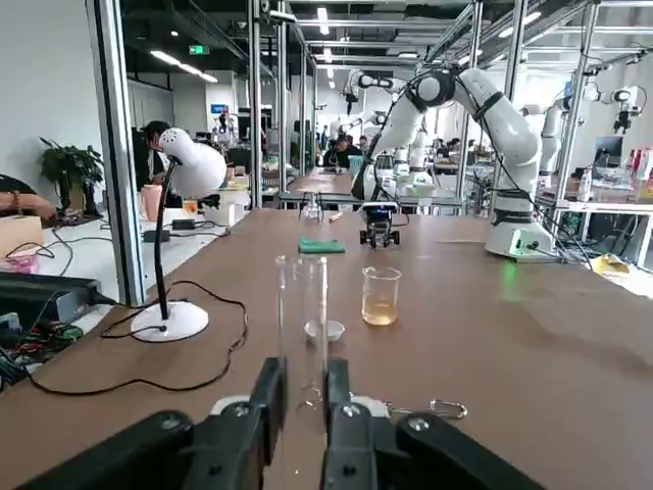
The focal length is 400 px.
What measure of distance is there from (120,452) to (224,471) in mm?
31

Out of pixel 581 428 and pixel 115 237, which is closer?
pixel 581 428

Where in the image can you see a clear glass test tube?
(304, 305)

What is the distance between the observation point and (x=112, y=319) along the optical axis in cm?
76.5

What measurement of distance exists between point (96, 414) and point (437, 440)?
0.549 meters

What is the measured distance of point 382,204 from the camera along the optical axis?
1.292m

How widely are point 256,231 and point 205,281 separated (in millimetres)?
563

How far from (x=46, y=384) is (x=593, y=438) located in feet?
2.425

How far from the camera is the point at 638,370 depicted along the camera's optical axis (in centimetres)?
63.7

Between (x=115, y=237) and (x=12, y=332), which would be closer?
(x=12, y=332)

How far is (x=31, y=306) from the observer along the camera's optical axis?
2.353ft

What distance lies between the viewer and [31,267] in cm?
100.1

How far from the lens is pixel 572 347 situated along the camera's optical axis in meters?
0.707

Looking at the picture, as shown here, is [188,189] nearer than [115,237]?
Yes

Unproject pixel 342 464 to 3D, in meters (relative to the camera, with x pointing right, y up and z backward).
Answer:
(0.003, -0.044, -0.080)

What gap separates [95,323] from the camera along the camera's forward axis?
75.4 cm

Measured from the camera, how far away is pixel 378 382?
59.2 cm

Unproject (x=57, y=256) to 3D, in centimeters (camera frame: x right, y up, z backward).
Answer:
(-80.7, -1.8, -117.0)
